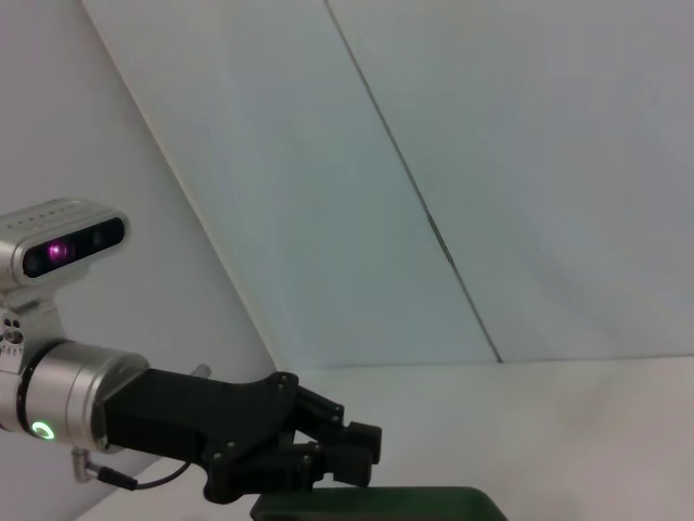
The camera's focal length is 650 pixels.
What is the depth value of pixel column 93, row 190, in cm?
82.1 centimeters.

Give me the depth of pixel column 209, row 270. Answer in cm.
89.1 centimeters.

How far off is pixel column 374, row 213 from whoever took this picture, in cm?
63.0 centimeters.

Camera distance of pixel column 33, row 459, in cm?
74.4 centimeters.

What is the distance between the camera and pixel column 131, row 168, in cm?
85.3 centimeters.

